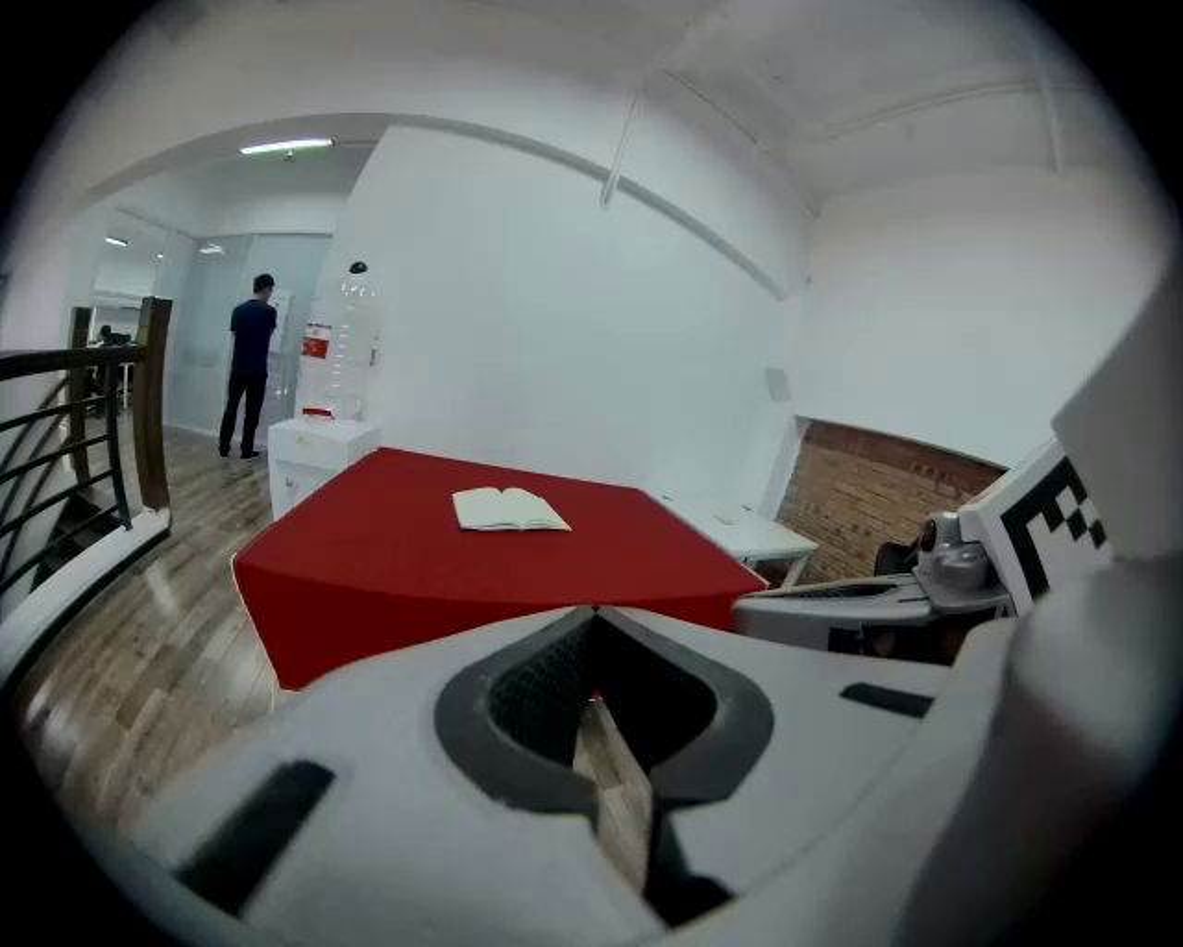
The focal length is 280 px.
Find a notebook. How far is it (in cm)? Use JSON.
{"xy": [511, 511], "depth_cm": 72.2}
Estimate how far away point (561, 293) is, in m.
1.03
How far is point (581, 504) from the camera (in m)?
1.00
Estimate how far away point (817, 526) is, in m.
1.43
